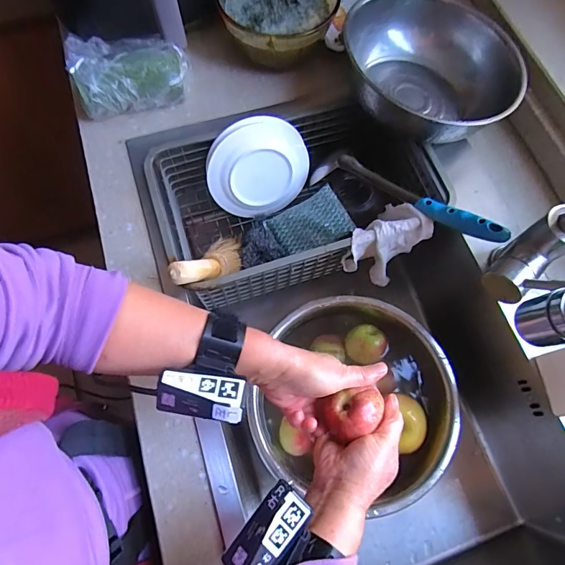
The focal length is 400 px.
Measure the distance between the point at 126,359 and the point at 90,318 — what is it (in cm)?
4.2

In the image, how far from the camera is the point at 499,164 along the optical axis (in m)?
0.543

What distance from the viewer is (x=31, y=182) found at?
1006 mm

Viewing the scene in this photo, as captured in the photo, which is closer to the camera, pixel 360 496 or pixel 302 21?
pixel 360 496

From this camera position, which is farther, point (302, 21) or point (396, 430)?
point (302, 21)

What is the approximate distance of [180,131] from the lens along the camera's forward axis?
1.825 feet

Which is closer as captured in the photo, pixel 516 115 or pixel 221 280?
pixel 221 280

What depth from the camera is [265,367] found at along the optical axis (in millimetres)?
348

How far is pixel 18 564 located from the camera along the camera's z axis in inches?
8.64

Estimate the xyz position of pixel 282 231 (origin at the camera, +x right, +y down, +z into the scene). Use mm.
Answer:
(1, -76, 604)

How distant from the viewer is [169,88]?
529 millimetres

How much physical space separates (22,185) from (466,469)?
112.5 centimetres

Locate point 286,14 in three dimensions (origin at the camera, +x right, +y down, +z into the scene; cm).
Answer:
(0.6, -36.4, 54.3)

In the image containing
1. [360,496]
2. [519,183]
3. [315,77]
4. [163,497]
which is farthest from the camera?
[315,77]

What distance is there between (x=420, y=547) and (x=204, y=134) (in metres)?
0.643

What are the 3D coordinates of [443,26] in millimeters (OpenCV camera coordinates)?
(217, -343, 531)

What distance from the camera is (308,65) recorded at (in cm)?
58.9

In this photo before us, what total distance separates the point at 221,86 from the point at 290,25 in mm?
126

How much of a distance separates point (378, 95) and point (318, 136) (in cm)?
14.9

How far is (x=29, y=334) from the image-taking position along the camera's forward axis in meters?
0.267

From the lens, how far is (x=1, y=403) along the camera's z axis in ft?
0.673

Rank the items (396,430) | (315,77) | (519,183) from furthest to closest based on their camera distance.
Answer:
(315,77), (519,183), (396,430)

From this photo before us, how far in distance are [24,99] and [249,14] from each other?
570 millimetres
